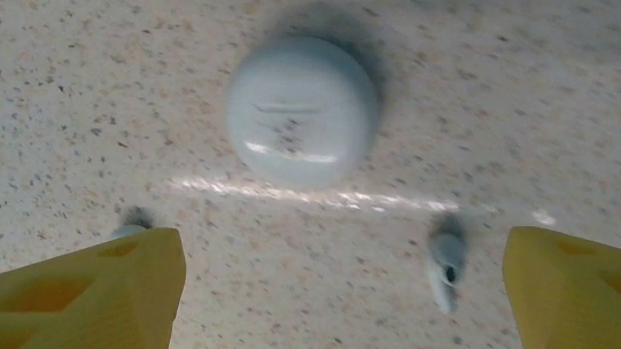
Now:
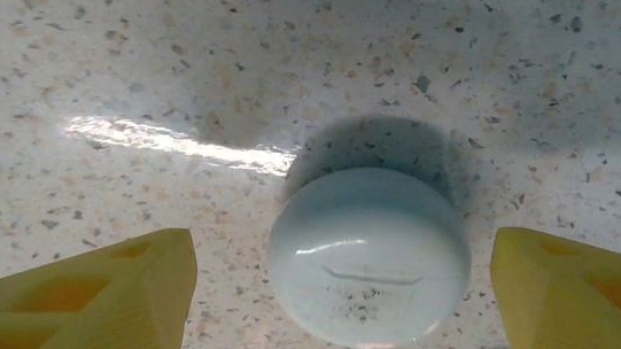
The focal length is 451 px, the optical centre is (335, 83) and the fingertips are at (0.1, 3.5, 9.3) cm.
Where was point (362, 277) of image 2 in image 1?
[281, 109]
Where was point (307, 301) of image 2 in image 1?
[247, 139]
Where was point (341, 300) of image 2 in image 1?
[271, 134]
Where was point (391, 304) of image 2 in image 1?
[309, 133]
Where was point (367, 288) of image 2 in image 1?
[287, 119]
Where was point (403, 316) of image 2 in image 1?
[320, 143]
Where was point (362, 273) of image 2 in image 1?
[280, 105]
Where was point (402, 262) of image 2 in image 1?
[310, 92]
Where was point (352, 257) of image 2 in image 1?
[271, 91]
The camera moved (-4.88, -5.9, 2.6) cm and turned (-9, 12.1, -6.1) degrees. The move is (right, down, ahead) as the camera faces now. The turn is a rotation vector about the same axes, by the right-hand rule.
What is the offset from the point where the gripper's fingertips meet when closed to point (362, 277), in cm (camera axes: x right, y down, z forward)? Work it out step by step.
Same point in image 1: (281, 109)
Lens distortion: small
Without the rotation = (281, 109) rotated by (9, -12.1, 6.1) degrees = (181, 26)
Shift in y = 26 - 277 = -251 px
Pixels from centre = 26 - 83 = -57 px
Depth = (focal length * move down - pixels from centre * move ahead) / shift = (451 * (-5.9) - (-57) * 2.6) / (-251) = (-2660.9 - (-148.2)) / (-251) = -2512.7 / (-251) = 10.0 cm
Right of the camera = (x - centre x) * depth / focal length = (362 - 335) * 10.0 / 451 = 0.6 cm
Down from the camera = (y - centre y) * depth / focal length = (277 - 83) * 10.0 / 451 = 4.3 cm
Offset = (right, down, depth) - fingertips = (0.6, 4.3, 10.0) - (0.1, 3.5, 9.3) = (0.5, 0.8, 0.7) cm
Between the fingers? maybe
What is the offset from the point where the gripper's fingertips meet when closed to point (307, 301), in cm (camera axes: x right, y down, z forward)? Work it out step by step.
Same point in image 1: (247, 139)
Lens distortion: small
Without the rotation = (247, 139) rotated by (9, -12.1, 6.1) degrees = (141, 54)
Shift in y = 54 - 301 = -247 px
Pixels from centre = 54 - 83 = -29 px
Depth = (focal length * move down - pixels from centre * move ahead) / shift = (451 * (-5.9) - (-29) * 2.6) / (-247) = (-2660.9 - (-75.4)) / (-247) = -2585.5 / (-247) = 10.5 cm
Right of the camera = (x - centre x) * depth / focal length = (307 - 335) * 10.5 / 451 = -0.7 cm
Down from the camera = (y - centre y) * depth / focal length = (301 - 83) * 10.5 / 451 = 5.1 cm
Offset = (right, down, depth) - fingertips = (-0.7, 5.1, 10.5) - (0.1, 3.5, 9.3) = (-0.8, 1.6, 1.2) cm
Between the fingers? no
